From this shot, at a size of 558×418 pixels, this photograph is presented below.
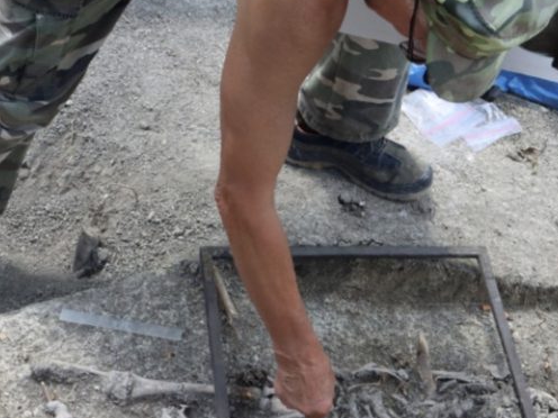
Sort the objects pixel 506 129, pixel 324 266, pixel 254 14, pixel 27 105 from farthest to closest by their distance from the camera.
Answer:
1. pixel 506 129
2. pixel 324 266
3. pixel 27 105
4. pixel 254 14

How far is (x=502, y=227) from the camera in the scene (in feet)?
13.6

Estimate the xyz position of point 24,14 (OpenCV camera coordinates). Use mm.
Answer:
(-784, -602, 2918)

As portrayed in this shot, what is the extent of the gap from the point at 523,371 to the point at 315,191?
3.54ft

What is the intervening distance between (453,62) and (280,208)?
174 cm

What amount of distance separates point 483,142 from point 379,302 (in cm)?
115

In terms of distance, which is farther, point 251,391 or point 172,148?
point 172,148

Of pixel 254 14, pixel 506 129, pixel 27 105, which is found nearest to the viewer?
pixel 254 14

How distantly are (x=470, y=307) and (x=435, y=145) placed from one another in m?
0.91

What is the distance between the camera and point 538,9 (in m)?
2.15

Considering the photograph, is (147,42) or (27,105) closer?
(27,105)

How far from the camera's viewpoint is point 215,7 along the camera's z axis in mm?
4980

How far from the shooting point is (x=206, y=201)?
3954mm

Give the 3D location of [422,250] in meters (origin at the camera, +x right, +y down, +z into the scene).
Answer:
(0.55, 0.16, 3.78)

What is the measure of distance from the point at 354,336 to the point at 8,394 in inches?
50.6

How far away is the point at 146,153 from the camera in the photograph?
4198 mm

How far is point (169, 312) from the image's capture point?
3360 mm

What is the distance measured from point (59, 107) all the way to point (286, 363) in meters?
1.18

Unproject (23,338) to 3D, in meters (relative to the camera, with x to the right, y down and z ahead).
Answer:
(-0.86, 0.44, 3.18)

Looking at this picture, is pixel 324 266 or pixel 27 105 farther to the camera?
pixel 324 266

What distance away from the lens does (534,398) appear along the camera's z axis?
3.46 metres

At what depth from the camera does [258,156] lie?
235cm

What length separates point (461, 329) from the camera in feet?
12.3
